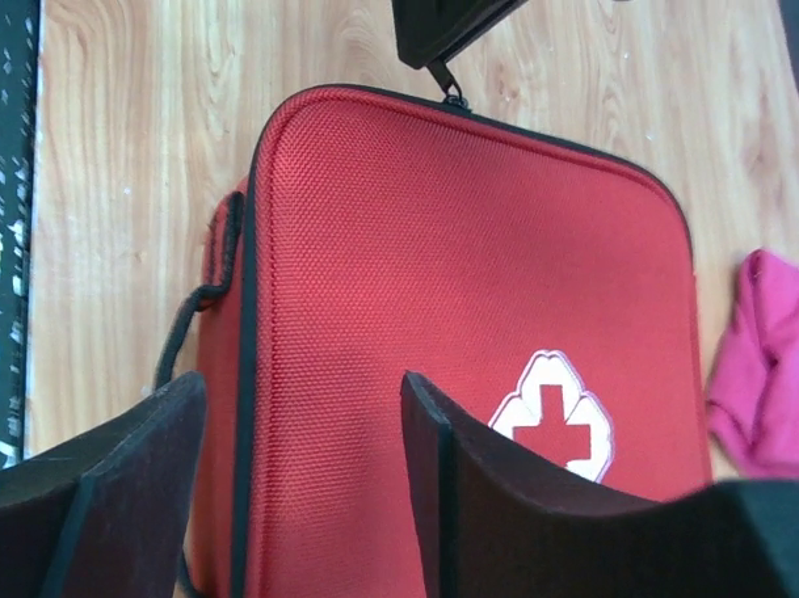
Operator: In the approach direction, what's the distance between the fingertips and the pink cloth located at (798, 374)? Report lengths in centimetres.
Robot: The pink cloth located at (798, 374) is 14.5 centimetres ahead.
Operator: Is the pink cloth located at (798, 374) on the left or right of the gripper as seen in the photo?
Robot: Confirmed: right.
